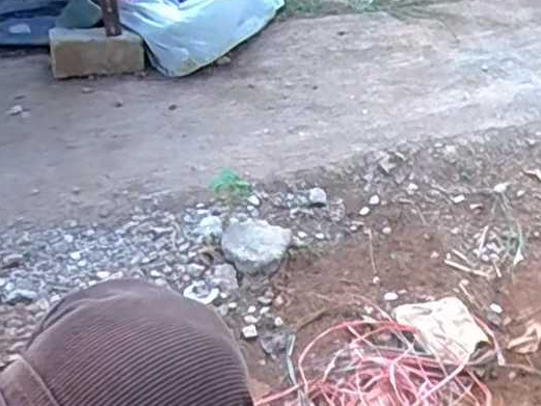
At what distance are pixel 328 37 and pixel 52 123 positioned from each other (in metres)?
0.78

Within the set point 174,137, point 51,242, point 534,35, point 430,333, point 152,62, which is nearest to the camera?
point 430,333

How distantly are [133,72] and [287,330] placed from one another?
800 millimetres

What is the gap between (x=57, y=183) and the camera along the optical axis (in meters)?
1.17

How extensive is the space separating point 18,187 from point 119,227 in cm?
21.3

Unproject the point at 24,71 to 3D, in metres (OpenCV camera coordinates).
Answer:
(-0.577, -0.310, 1.451)

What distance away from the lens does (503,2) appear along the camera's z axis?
200.1cm

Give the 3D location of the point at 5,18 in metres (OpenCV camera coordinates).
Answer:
(-0.714, -0.499, 1.663)

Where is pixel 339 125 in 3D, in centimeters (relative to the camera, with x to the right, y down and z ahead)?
(15.3, -17.3, 137.6)

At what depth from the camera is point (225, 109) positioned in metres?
1.40

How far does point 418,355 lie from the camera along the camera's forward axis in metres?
0.92

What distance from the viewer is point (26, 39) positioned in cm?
152.9

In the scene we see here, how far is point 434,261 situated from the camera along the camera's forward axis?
110.5 cm

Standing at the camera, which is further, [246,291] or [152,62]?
[152,62]

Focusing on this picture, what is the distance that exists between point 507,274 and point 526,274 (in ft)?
0.12

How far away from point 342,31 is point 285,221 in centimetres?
77.9

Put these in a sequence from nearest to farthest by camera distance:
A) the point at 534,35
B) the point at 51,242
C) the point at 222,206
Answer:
the point at 51,242
the point at 222,206
the point at 534,35

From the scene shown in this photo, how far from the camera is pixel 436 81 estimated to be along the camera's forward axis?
1.56 m

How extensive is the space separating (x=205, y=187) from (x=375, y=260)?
34.5cm

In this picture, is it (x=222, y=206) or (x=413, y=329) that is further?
(x=222, y=206)

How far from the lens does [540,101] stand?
1.51 metres

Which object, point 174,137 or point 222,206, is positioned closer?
point 222,206

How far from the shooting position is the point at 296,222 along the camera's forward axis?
115.8 cm
